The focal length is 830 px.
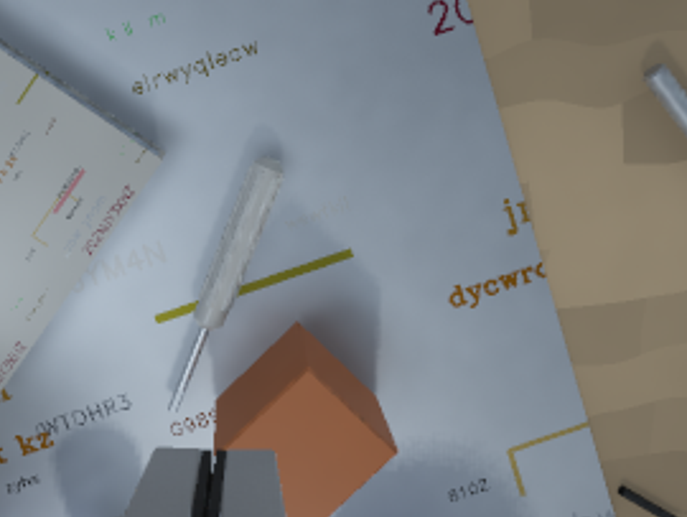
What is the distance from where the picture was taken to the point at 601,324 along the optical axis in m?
0.354

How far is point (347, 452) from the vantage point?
299 mm

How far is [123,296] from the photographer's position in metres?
0.320

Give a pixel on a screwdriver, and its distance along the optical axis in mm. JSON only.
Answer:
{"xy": [232, 258], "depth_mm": 309}

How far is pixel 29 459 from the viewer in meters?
0.333

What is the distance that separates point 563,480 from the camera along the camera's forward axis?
368 mm

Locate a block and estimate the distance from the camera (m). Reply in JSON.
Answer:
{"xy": [306, 424], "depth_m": 0.294}

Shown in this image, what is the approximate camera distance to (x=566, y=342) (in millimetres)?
354

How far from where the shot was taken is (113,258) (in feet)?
1.035

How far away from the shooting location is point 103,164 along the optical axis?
0.286 m
